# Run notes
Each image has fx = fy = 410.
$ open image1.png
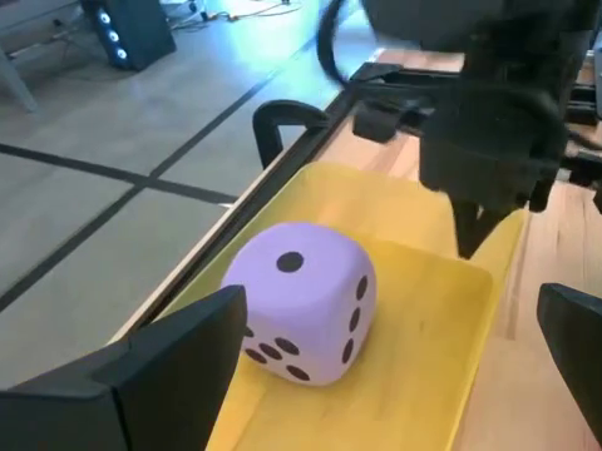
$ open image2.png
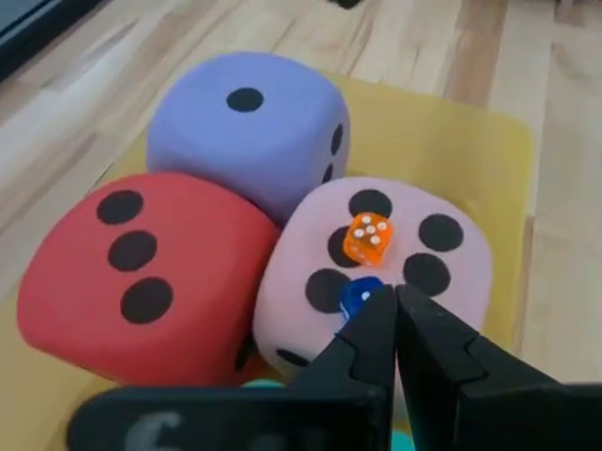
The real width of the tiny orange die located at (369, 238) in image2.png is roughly 1.5cm.
